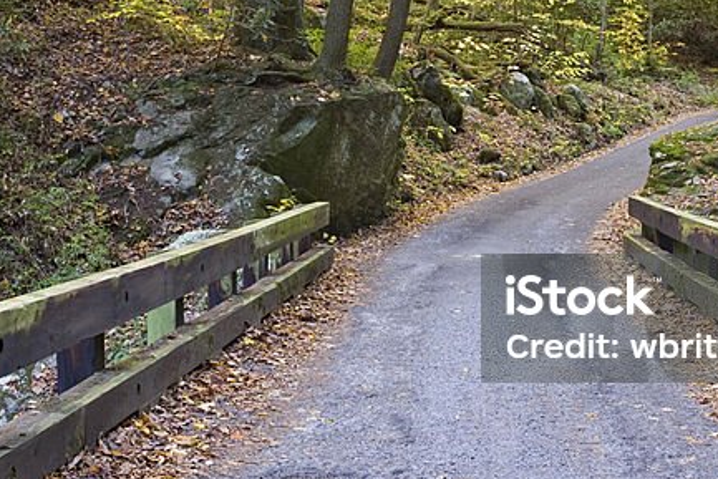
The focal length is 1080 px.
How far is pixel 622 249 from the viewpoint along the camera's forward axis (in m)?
12.0

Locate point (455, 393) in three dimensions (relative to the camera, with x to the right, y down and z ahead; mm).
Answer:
(567, 906, 6608)

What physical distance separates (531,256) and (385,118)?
3.63 m

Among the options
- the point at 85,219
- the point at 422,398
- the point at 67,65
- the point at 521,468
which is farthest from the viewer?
the point at 67,65

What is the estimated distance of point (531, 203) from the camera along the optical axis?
16.6 m

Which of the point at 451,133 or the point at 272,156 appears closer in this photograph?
the point at 272,156

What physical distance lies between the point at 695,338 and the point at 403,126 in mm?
9588

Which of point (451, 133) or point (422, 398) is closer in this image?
point (422, 398)

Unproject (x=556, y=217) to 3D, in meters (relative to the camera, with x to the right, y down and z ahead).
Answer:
(2.67, -0.31, 14.88)

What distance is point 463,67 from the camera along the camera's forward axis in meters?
22.6

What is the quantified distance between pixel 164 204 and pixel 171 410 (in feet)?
19.2

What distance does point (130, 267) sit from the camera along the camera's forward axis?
18.8 ft

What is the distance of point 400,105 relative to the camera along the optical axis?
599 inches

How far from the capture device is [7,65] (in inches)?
493

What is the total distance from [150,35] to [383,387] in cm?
874

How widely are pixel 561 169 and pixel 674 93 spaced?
1192 centimetres

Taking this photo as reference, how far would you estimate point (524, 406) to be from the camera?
6.35 metres

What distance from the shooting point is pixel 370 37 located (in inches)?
773

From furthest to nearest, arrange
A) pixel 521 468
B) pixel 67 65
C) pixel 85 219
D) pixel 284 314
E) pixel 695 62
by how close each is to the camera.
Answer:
pixel 695 62, pixel 67 65, pixel 85 219, pixel 284 314, pixel 521 468

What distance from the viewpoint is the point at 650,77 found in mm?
32273

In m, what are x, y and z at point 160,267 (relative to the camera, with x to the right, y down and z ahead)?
(-1.11, 0.15, 6.04)

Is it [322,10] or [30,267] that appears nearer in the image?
[30,267]

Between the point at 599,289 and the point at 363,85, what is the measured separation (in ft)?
18.5
